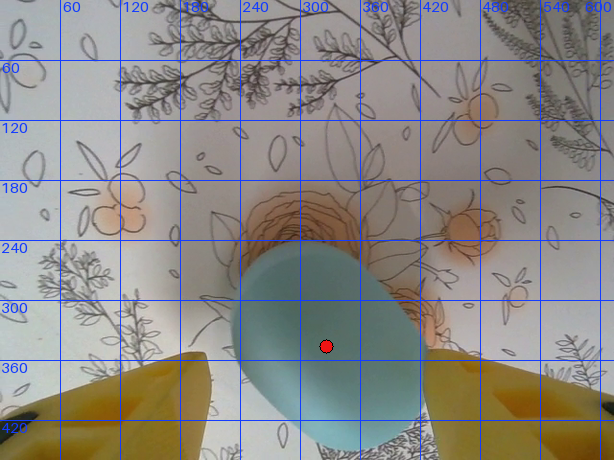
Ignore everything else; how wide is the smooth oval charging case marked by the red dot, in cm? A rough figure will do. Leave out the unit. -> 4
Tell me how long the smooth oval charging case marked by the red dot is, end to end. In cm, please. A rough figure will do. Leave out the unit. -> 6
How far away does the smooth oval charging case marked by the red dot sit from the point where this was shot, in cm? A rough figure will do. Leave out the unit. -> 9
